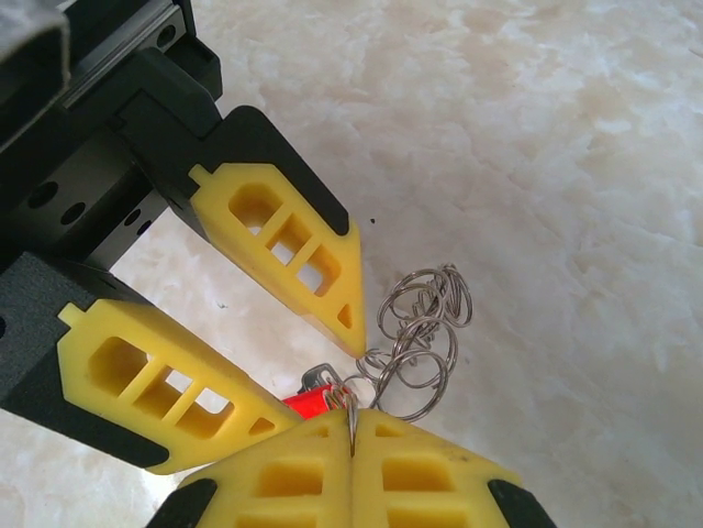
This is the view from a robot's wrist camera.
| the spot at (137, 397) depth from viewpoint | 9 cm. |
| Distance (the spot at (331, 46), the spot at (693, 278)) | 34 cm. |
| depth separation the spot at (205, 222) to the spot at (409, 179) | 22 cm. |
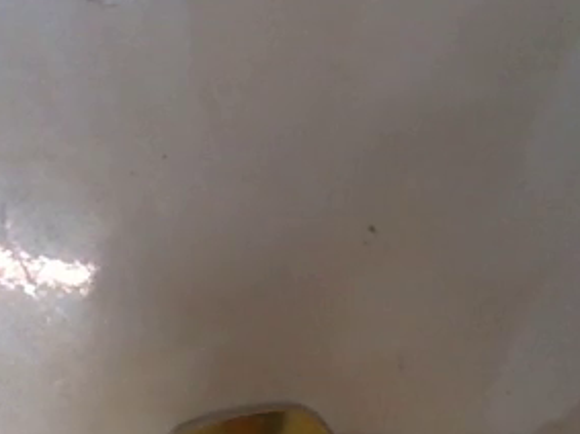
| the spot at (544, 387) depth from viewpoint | 9 cm. |
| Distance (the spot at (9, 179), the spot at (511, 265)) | 5 cm. |
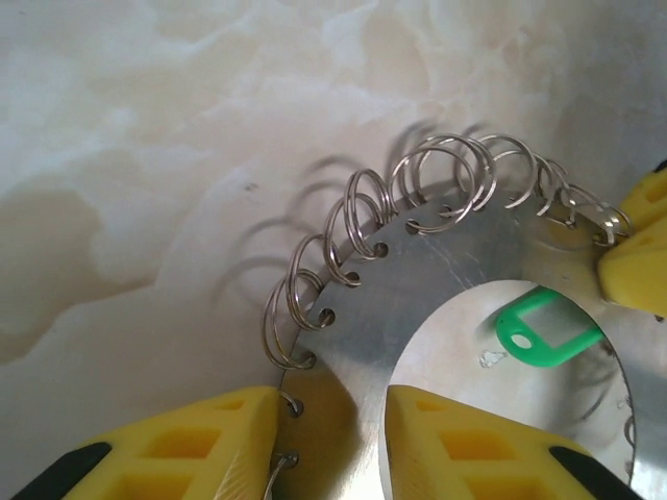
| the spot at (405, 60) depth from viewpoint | 12 cm. |
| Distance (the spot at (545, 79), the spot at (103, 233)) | 15 cm. |
